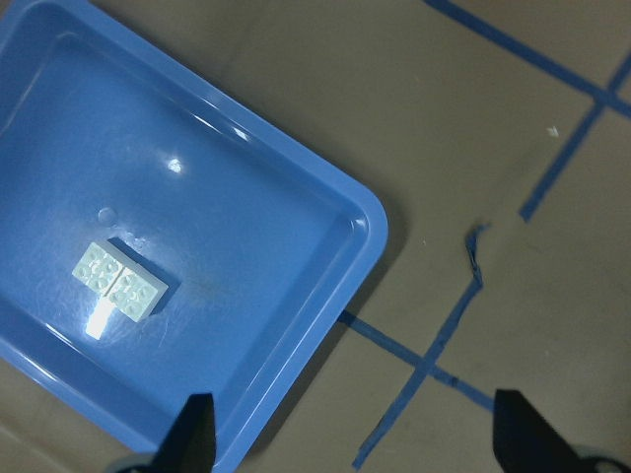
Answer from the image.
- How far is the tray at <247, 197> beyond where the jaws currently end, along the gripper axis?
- 0.206 m.
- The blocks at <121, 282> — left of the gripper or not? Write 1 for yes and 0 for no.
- 1
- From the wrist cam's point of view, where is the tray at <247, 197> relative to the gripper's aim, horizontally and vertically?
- 0.068 m left and 0.070 m up.
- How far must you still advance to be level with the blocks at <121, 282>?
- 0.195 m.
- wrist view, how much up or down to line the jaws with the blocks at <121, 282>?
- 0.005 m up.
